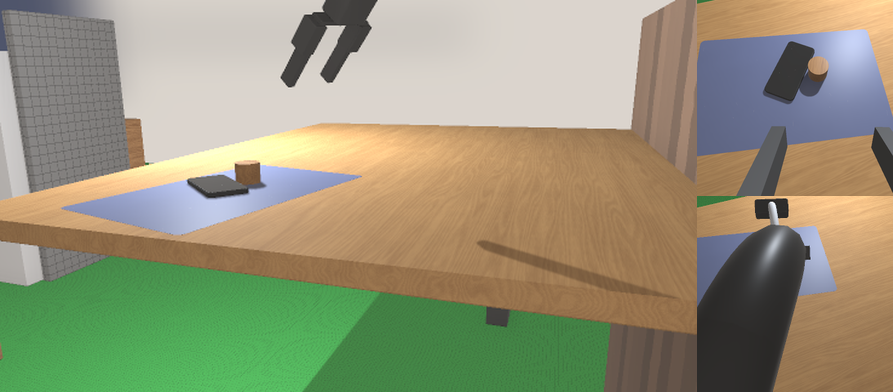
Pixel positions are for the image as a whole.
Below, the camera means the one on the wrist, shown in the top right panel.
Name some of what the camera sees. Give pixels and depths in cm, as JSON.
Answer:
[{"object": "cylinder", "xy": [818, 68], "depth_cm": 29.4}, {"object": "phone", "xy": [789, 71], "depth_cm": 33.0}]

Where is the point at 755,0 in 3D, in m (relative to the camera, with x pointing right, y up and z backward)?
(-0.107, 0.271, -0.420)

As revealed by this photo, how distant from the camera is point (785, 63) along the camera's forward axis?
337 mm

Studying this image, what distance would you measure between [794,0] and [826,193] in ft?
1.556

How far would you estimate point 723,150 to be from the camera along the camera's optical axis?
11.75 inches

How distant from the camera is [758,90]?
1.088 ft

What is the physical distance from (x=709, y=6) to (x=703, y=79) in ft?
0.716

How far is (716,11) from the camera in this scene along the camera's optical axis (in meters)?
0.417

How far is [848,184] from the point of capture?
0.254 m

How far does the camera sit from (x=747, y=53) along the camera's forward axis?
0.365 meters

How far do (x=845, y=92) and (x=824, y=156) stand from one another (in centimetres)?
13.9

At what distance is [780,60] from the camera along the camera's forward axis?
341 mm

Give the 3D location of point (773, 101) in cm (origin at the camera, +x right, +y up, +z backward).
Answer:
(-4.3, -0.8, -31.9)

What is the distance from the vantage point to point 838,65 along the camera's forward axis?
0.331m
